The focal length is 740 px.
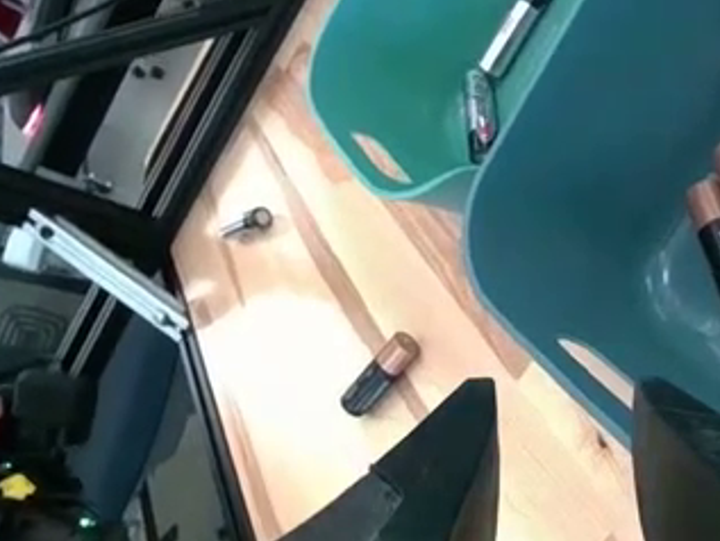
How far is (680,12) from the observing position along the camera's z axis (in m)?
0.214

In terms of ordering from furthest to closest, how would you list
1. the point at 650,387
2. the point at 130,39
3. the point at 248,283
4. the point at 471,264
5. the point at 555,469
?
1. the point at 130,39
2. the point at 248,283
3. the point at 555,469
4. the point at 471,264
5. the point at 650,387

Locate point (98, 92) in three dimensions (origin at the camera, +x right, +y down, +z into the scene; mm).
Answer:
(-319, -222, 997)

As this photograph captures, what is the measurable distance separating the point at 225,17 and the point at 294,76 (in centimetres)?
6.9

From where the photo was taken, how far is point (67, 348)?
0.748m

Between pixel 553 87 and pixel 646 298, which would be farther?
pixel 646 298

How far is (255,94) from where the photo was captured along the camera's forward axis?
625mm

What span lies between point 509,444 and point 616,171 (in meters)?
0.118

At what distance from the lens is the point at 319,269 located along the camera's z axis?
45.4 centimetres

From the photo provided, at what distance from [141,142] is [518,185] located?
68.4 centimetres

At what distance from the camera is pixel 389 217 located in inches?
16.12

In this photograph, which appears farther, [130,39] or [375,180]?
[130,39]

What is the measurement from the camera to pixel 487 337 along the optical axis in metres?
0.317

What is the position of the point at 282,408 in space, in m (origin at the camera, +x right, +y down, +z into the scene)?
(-0.042, 0.080, 0.440)

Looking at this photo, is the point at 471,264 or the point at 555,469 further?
the point at 555,469

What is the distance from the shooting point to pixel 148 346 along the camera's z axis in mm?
645

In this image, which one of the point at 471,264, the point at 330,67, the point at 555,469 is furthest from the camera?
the point at 330,67

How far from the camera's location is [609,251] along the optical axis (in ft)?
0.785

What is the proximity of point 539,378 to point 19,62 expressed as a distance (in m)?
0.452

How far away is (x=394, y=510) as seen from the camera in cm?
6.8

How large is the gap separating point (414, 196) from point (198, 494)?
1.035 feet

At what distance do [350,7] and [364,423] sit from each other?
0.197m

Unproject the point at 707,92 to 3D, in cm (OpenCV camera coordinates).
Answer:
(11.3, -5.9, 22.8)
